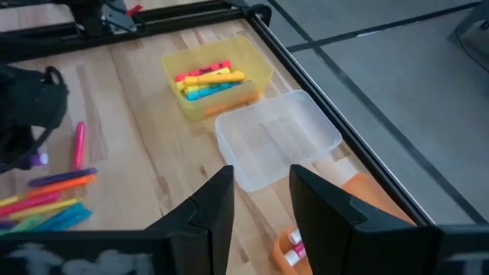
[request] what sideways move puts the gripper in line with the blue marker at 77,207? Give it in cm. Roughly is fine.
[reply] Close to 25 centimetres left.
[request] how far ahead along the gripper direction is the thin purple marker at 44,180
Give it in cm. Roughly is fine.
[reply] Looks like 22 centimetres.
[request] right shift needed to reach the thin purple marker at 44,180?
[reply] No.
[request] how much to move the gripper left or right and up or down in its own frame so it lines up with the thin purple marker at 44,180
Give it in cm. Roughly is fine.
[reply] Go 31 centimetres left and 14 centimetres down.
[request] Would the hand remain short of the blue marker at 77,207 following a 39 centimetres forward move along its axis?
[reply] No.
